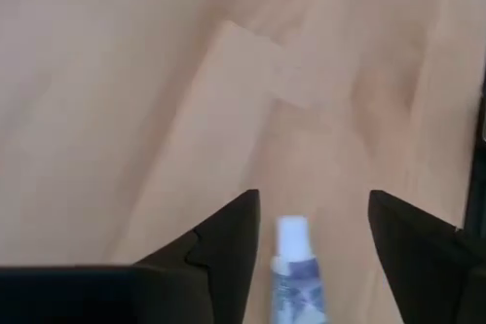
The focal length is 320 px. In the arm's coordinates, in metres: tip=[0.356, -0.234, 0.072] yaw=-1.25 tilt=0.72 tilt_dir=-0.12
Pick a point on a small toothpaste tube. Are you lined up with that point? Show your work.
Small toothpaste tube: pixel (297, 281)
Where the gripper would land if it went straight down: (261, 222)
Error right in the picture ≈ 0.015 m
Error up in the picture ≈ -0.030 m
Picture right, in the arm's axes = (cos(yaw), sin(yaw)) = (cos(-1.25), sin(-1.25)) = (0.315, -0.949)
Picture up, in the arm's axes = (-sin(yaw), cos(yaw)) = (0.949, 0.315)
Move = error right × picture right + error up × picture up = 0.015 × (0.315, -0.949) + (-0.030) × (0.949, 0.315) = (-0.024, -0.024) m
Goal = tip + move = (0.356, -0.234) + (-0.024, -0.024) = (0.332, -0.258) m
Length of the move = √((-0.024)² + (-0.024)²) = 0.034 m
Lined up (within 0.02 m)? 0.034 ≥ 0.02, so no
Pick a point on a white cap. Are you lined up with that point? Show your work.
White cap: pixel (292, 230)
Where the gripper would land if it went straight down: (261, 222)
Error right in the picture ≈ 0.013 m
Error up in the picture ≈ -0.005 m
Picture right, in the arm's axes = (cos(yaw), sin(yaw)) = (cos(-1.25), sin(-1.25)) = (0.315, -0.949)
Picture up, in the arm's axes = (-sin(yaw), cos(yaw)) = (0.949, 0.315)
Move = error right × picture right + error up × picture up = 0.013 × (0.315, -0.949) + (-0.005) × (0.949, 0.315) = (-0.001, -0.014) m
Goal = tip + move = (0.356, -0.234) + (-0.001, -0.014) = (0.355, -0.248) m
Length of the move = √((-0.001)² + (-0.014)²) = 0.014 m
Lined up (within 0.02 m)? 0.014 < 0.02, so yes
